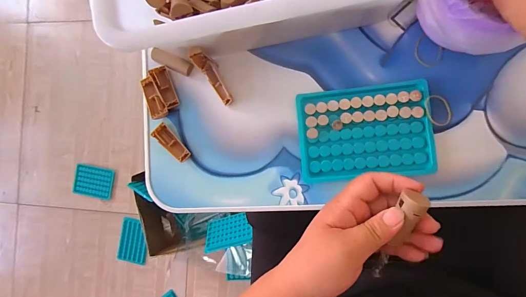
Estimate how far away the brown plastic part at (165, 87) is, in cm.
34.8
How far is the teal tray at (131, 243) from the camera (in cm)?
92.7
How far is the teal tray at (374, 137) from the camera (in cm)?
31.2
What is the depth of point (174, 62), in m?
0.34
